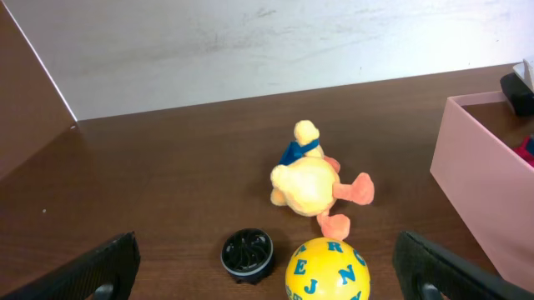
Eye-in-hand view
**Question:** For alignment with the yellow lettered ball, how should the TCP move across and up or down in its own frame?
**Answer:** right: 46 mm, down: 102 mm

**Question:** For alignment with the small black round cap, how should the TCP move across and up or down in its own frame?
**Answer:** left: 19 mm, down: 132 mm

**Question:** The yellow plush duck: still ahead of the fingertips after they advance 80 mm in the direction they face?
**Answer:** yes

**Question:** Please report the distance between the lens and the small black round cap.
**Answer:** 261 mm

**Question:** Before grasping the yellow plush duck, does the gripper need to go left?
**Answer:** no

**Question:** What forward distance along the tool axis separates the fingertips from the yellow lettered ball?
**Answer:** 74 mm

